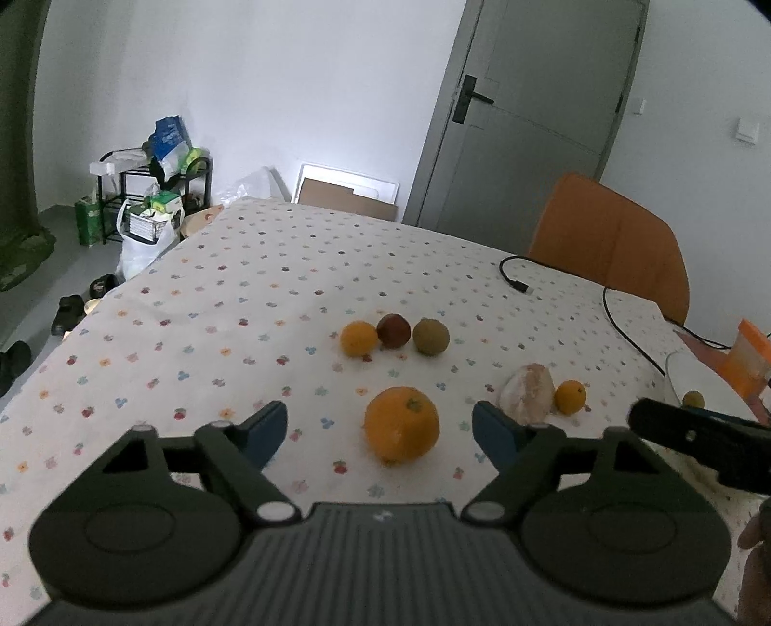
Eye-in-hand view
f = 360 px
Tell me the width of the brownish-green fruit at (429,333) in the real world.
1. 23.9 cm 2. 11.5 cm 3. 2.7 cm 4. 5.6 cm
3
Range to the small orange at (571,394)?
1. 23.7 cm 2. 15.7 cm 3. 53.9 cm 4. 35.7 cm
1
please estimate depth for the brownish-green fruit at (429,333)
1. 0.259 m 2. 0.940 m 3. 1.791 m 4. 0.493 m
1
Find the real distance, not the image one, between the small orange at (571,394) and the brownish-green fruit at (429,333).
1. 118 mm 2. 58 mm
1
